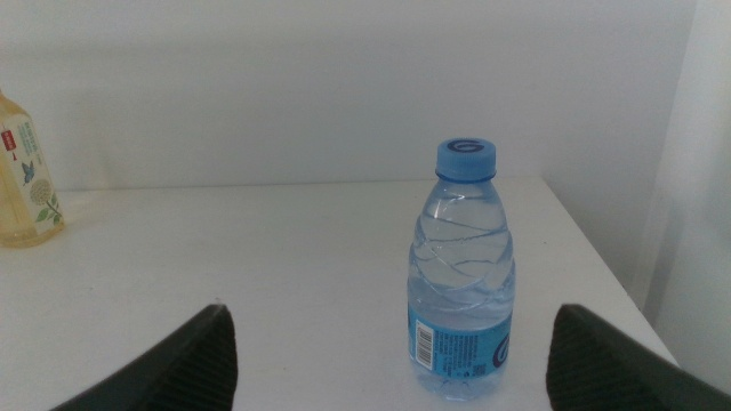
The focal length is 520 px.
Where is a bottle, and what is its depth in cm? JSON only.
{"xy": [460, 256], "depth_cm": 27.7}
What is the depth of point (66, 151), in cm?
64.4
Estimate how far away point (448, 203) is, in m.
0.272
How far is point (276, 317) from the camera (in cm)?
41.0
